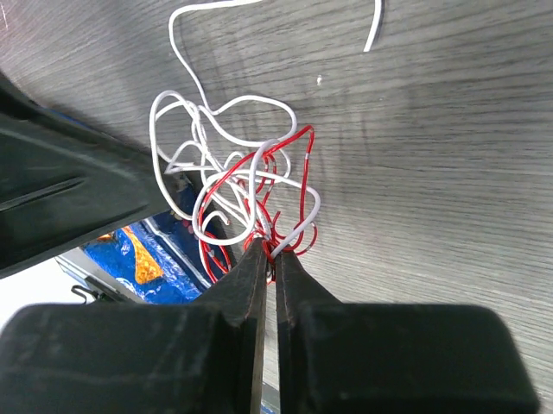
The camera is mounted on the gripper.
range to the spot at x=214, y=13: 5.8 inches
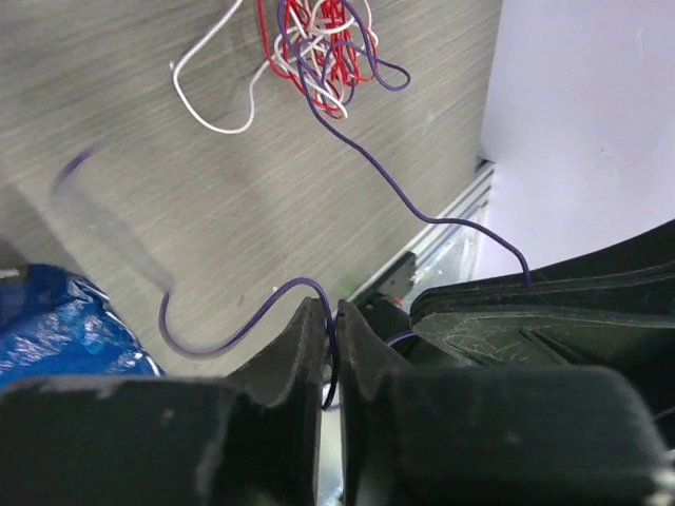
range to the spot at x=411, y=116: 15.4 inches
